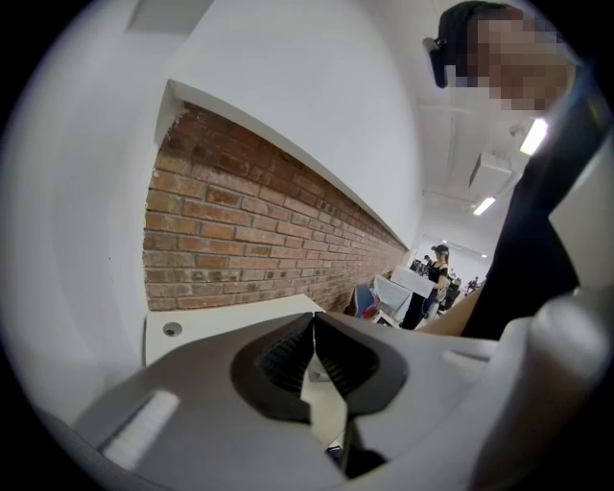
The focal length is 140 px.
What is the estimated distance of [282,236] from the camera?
664 mm

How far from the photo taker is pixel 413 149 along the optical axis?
1292 millimetres

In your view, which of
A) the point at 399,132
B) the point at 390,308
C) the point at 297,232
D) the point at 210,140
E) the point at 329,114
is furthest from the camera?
the point at 390,308

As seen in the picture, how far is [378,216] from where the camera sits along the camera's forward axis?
1065mm

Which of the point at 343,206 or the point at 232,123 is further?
the point at 343,206

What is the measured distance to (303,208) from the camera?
0.697 meters

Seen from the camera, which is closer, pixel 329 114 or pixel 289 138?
pixel 289 138

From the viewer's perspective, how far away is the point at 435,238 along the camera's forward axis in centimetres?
343.9

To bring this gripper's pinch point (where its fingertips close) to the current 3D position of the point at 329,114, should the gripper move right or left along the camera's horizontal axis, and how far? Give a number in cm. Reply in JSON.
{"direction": "right", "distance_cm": 7.3}

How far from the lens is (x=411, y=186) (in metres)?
1.618

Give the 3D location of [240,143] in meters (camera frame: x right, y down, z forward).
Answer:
(-0.227, -0.345, 0.403)

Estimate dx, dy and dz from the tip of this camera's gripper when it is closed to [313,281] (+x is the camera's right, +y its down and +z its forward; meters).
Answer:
(0.031, 0.191, 0.849)

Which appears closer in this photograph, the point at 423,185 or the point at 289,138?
the point at 289,138

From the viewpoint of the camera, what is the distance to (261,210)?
55.1cm

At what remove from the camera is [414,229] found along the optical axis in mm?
3178

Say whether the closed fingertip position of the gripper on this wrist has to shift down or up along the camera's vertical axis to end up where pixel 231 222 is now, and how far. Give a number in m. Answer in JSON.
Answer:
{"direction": "up", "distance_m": 0.134}

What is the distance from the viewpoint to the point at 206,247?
446 millimetres

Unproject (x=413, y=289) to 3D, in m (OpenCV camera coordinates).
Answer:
(1.492, 0.621, 1.734)

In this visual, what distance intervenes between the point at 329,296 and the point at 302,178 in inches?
38.75

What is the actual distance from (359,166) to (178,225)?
79.5 cm

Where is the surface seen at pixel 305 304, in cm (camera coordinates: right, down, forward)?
(-1.1, 34.8, 81.3)

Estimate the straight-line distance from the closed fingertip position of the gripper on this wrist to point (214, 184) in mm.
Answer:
493

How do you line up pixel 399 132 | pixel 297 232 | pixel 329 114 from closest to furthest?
pixel 329 114 → pixel 297 232 → pixel 399 132

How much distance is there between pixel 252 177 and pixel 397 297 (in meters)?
2.264

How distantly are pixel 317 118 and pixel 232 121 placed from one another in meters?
0.273

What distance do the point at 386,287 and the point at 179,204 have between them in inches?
94.43

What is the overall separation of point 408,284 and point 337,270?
1.418 meters
